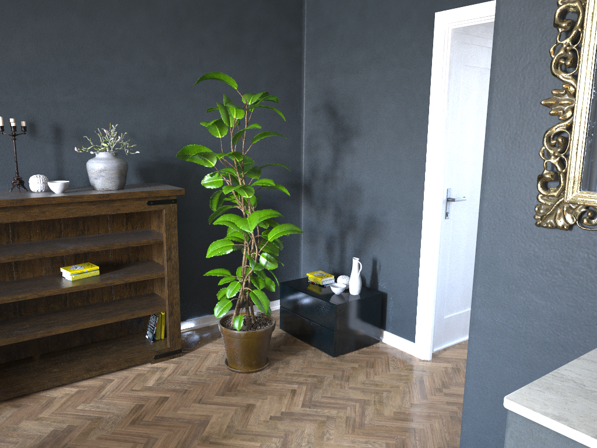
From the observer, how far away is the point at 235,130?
4.03 m

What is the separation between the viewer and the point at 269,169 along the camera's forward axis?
429cm

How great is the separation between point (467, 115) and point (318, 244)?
1609 mm

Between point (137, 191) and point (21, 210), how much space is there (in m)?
0.65

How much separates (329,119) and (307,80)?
1.42 feet

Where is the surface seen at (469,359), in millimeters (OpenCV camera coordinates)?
(646, 478, 1952)

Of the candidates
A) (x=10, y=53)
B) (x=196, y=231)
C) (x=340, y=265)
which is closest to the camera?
(x=10, y=53)

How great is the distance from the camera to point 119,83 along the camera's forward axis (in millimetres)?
3446

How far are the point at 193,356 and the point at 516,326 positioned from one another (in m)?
2.40

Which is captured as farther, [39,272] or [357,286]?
[357,286]

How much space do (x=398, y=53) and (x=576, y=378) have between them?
2.75 m

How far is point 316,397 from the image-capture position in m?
3.06

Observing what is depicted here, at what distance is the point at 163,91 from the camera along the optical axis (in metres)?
3.64

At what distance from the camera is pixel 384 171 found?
373 centimetres

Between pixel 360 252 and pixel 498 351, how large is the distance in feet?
7.25

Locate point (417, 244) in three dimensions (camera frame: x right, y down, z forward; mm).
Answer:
(818, 86, 3564)

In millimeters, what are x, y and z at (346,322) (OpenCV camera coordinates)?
(331, 627, 3601)

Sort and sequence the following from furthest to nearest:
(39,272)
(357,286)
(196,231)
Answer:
(196,231)
(357,286)
(39,272)

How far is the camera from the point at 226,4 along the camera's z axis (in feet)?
12.5

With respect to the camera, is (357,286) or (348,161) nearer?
(357,286)

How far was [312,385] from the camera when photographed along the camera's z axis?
10.5 ft

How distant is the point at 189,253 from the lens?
13.0ft

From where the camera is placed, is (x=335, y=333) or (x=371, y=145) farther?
(x=371, y=145)
